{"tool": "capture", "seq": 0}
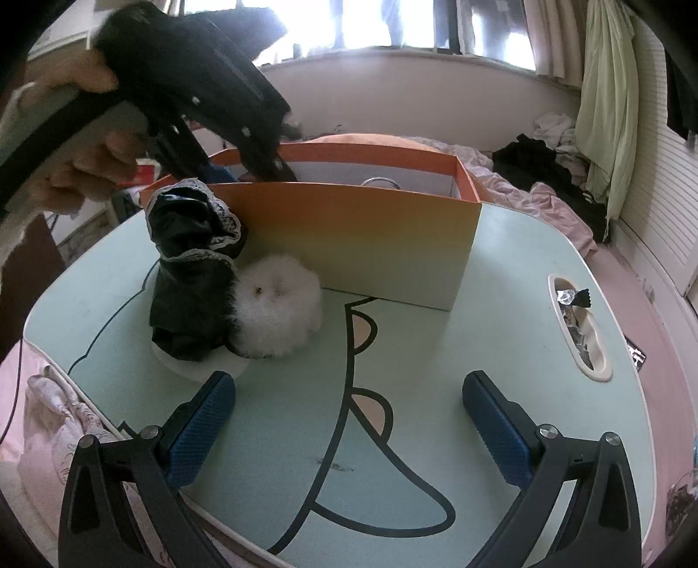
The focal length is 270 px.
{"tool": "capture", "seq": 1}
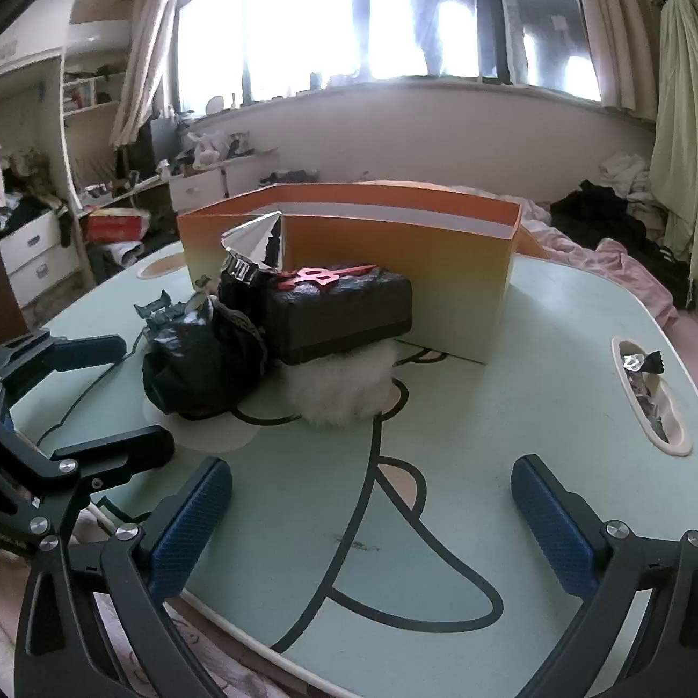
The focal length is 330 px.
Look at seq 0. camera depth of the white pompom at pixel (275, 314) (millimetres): 118
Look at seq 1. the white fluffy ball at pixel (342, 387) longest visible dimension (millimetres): 43
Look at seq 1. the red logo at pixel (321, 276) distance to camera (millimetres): 129
